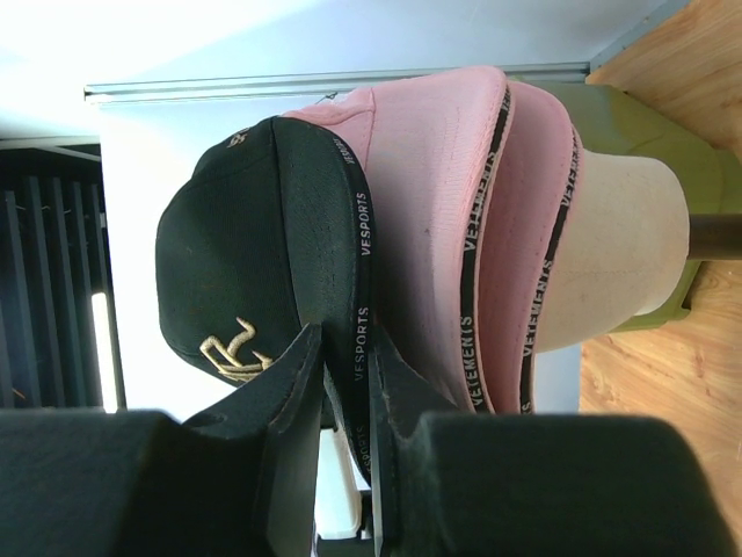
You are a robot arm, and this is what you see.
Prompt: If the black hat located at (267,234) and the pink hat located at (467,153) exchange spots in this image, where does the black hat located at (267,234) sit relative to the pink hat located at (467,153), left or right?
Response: Right

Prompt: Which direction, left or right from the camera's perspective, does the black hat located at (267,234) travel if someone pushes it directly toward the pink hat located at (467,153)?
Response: Right

